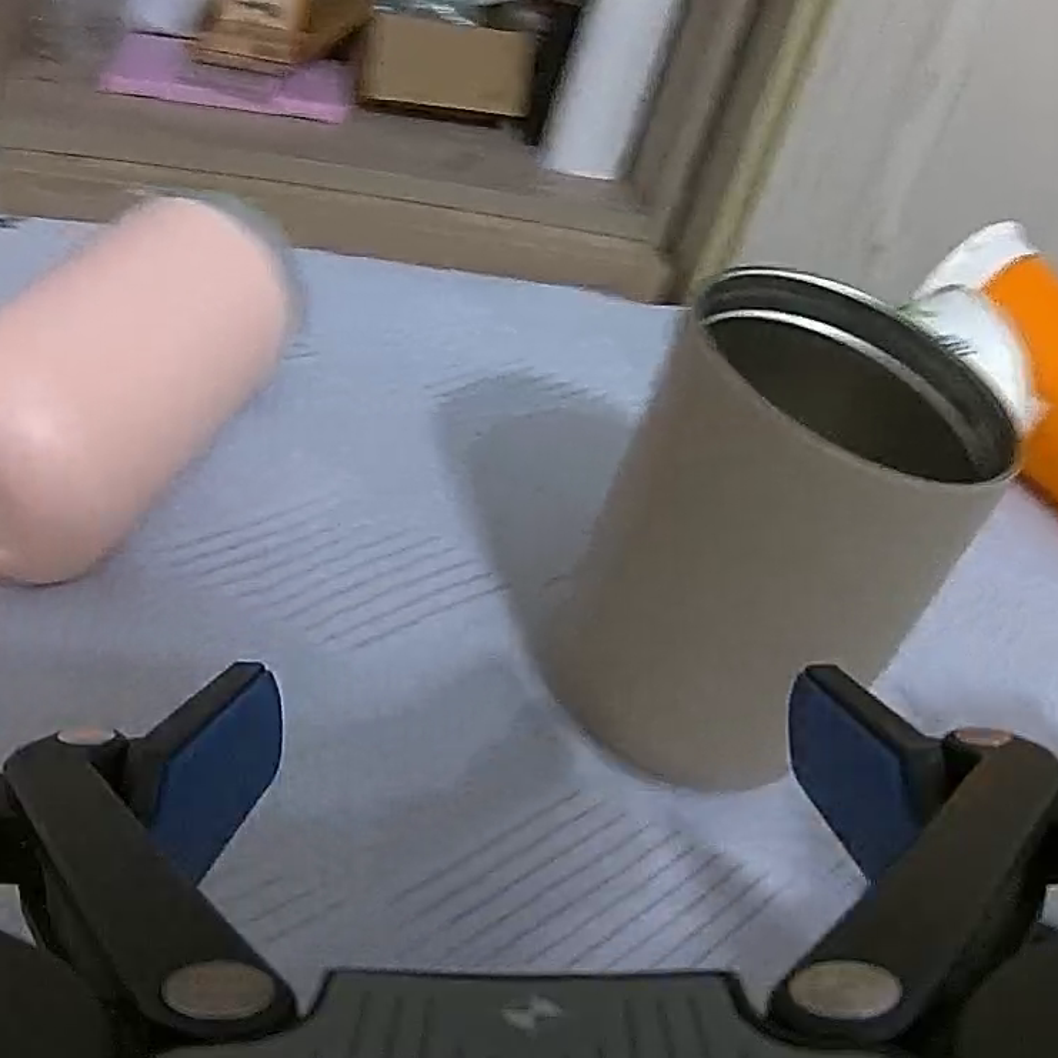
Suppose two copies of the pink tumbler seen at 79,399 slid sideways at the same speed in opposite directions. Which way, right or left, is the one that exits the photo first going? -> left
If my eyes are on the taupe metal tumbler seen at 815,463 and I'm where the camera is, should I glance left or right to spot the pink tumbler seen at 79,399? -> left
